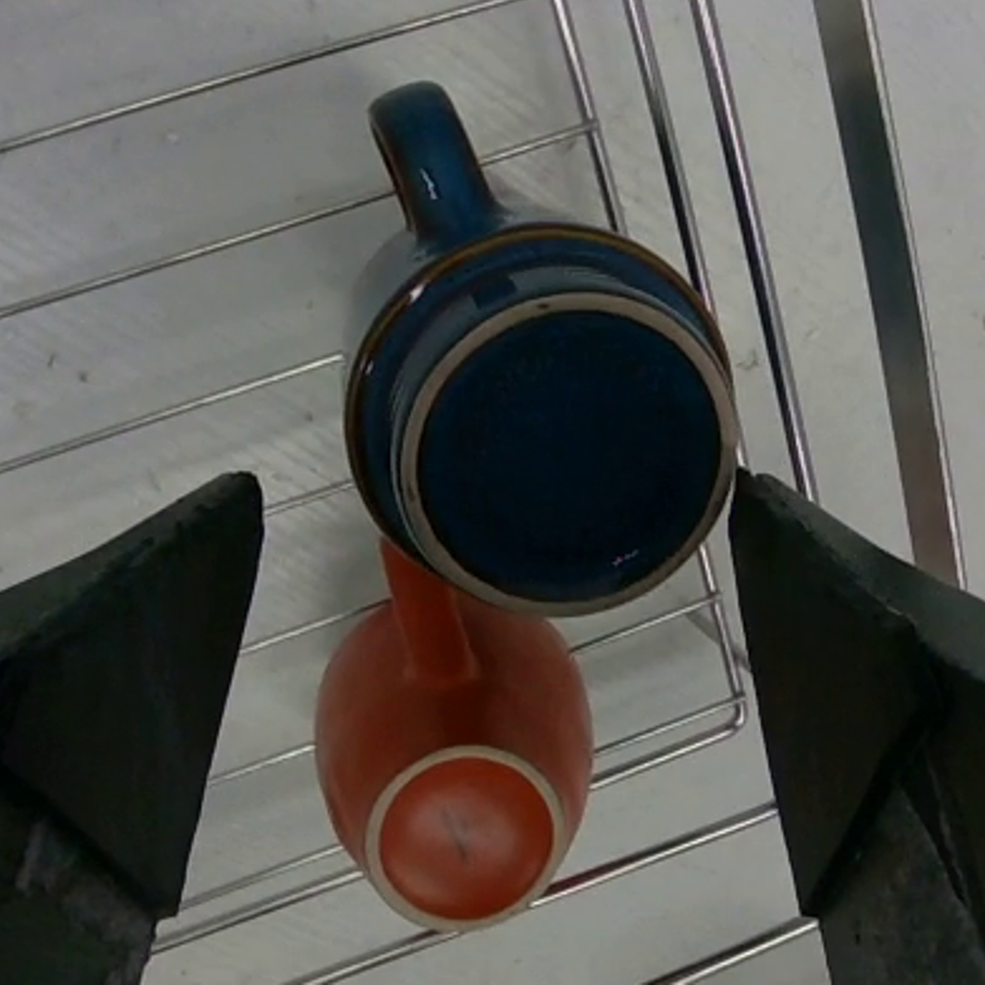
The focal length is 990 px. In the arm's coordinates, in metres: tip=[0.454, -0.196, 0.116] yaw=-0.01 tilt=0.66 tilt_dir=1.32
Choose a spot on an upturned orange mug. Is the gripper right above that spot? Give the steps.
Upturned orange mug: pixel (449, 744)
Where the gripper would land: (485, 550)
Error right in the picture ≈ -0.004 m
Error up in the picture ≈ -0.049 m
Picture right, in the arm's axes = (cos(yaw), sin(yaw)) = (cos(-0.01), sin(-0.01)) = (1.000, -0.010)
Picture up, in the arm's axes = (-sin(yaw), cos(yaw)) = (0.010, 1.000)
Move = error right × picture right + error up × picture up = -0.004 × (1.000, -0.010) + (-0.049) × (0.010, 1.000) = (-0.004, -0.049) m
Target = tip + move = (0.454, -0.196) + (-0.004, -0.049) = (0.450, -0.245) m
Length of the move = √((-0.004)² + (-0.049)²) = 0.049 m
Lined up (within 0.02 m)? 0.049 ≥ 0.02, so no
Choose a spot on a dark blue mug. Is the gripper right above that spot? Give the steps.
Dark blue mug: pixel (547, 409)
Where the gripper would land: (485, 550)
Error right in the picture ≈ 0.008 m
Error up in the picture ≈ 0.022 m
Picture right, in the arm's axes = (cos(yaw), sin(yaw)) = (cos(-0.01), sin(-0.01)) = (1.000, -0.010)
Picture up, in the arm's axes = (-sin(yaw), cos(yaw)) = (0.010, 1.000)
Move = error right × picture right + error up × picture up = 0.008 × (1.000, -0.010) + 0.022 × (0.010, 1.000) = (0.008, 0.022) m
Target = tip + move = (0.454, -0.196) + (0.008, 0.022) = (0.462, -0.174) m
Length of the move = √(0.008² + 0.022²) = 0.023 m
Lined up (within 0.02 m)? 0.023 ≥ 0.02, so no
